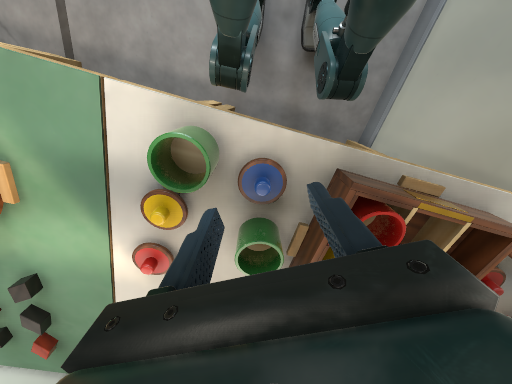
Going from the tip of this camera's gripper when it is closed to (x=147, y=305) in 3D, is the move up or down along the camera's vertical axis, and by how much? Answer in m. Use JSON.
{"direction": "down", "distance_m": 0.026}

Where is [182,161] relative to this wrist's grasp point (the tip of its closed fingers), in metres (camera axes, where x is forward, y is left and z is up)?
(0.052, 0.082, 0.043)

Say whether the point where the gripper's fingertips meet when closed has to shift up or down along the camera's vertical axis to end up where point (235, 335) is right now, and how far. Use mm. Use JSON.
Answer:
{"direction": "down", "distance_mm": 24}

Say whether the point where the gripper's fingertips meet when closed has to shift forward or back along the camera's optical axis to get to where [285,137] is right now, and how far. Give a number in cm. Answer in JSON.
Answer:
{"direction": "forward", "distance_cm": 4.8}

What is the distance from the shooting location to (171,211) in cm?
22.4

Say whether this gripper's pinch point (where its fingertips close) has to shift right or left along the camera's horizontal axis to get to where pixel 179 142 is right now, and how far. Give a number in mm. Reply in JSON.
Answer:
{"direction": "left", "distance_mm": 82}

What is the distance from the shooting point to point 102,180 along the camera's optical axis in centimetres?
22.0

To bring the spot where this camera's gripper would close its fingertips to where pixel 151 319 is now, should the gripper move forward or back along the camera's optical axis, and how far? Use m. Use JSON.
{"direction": "back", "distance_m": 0.092}

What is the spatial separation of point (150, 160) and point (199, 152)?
0.05 m

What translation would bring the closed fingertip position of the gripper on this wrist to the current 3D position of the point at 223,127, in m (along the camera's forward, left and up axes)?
(0.044, 0.038, 0.076)

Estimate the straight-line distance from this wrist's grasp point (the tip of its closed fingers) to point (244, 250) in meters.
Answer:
0.11

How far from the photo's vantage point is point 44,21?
31.09 inches

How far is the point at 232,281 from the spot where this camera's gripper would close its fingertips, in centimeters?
9.0

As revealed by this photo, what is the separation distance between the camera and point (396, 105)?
80.5 cm

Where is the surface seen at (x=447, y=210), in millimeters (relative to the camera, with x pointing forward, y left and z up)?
(187, -182, -18)

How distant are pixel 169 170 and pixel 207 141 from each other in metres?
0.05

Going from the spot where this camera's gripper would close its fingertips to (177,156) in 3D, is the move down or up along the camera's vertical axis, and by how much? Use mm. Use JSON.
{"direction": "up", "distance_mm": 48}

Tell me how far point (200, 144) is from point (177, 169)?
0.06m

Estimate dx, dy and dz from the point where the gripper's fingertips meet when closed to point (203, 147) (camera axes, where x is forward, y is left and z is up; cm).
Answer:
(0.7, 4.8, 4.8)

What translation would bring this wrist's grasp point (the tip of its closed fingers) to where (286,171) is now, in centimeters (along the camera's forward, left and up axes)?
(6.3, -2.8, 3.4)
